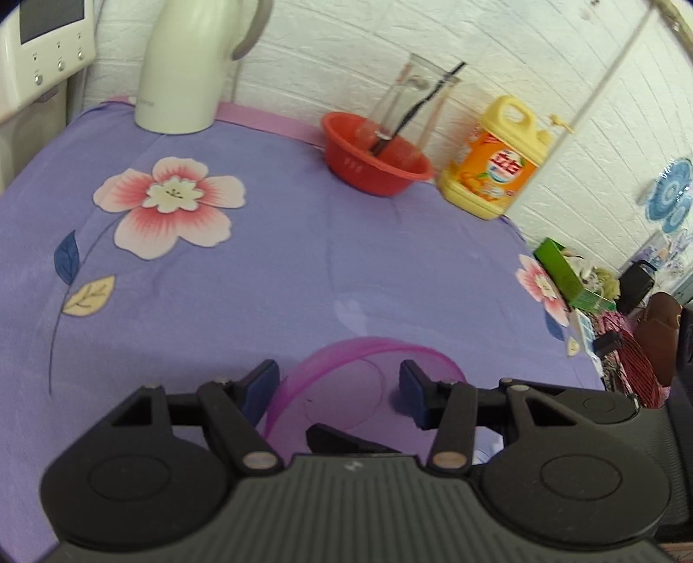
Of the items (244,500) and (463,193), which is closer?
(244,500)

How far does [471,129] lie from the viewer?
565 millimetres

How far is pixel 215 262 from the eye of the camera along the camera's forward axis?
0.851 ft

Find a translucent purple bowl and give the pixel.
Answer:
[347,390]

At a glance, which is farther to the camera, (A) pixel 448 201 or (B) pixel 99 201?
(A) pixel 448 201

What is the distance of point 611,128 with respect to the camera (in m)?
0.554

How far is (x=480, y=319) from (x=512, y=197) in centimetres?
32.7

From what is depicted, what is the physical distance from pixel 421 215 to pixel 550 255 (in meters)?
0.587

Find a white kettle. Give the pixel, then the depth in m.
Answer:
(186, 65), 0.290 m

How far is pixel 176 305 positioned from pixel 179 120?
0.949ft

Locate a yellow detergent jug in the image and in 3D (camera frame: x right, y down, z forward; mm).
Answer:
[496,160], at (246, -225, 504)

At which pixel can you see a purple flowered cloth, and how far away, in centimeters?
(260,282), 27.0 centimeters

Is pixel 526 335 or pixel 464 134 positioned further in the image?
pixel 464 134

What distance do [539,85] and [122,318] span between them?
75.4cm

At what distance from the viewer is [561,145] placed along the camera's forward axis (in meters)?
0.595

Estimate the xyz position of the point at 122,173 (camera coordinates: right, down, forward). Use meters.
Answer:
(-0.257, -0.125, 0.268)

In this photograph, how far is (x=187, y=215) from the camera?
0.276 metres

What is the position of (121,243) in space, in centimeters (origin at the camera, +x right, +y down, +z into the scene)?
(-20.3, -3.9, 22.2)

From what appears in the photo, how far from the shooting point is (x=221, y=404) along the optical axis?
8.1 centimetres

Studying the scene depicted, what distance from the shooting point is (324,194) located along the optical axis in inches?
15.90

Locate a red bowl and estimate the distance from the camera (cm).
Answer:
(374,162), 38.7 cm

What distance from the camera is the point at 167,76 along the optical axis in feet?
0.952
